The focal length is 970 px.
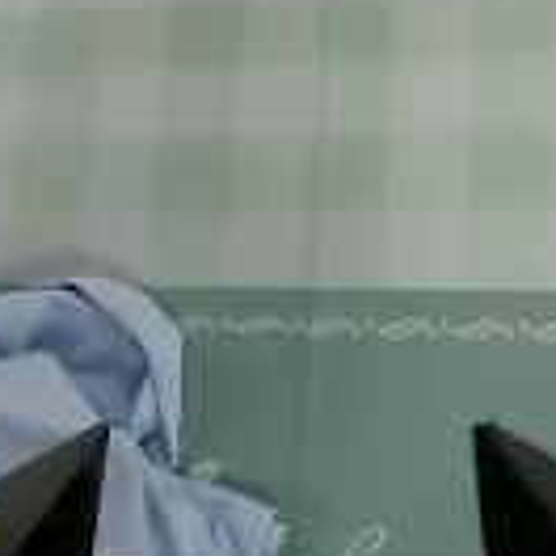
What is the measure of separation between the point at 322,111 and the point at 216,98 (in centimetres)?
5.7

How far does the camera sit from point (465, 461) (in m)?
0.436

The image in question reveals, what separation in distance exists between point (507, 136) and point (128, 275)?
0.660ft

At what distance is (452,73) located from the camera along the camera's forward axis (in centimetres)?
47.8

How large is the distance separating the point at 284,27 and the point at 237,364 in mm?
179

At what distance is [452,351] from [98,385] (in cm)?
17.3

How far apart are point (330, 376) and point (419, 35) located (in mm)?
178

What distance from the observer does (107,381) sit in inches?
18.80

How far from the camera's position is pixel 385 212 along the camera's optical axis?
0.470 metres

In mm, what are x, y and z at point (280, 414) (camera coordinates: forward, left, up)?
(461, -1, -65)

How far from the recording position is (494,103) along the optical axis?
1.541 feet

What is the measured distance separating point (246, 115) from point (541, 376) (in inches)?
7.77

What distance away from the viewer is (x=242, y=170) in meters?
0.493

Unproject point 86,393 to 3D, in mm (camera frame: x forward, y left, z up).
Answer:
(477, 94, -57)

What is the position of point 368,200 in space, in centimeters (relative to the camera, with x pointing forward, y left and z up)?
(47.4, -4.5, 3.8)

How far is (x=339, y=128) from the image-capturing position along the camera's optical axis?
0.486 meters

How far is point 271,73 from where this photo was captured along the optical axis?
50.1cm

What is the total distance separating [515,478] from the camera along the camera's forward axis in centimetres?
17.0
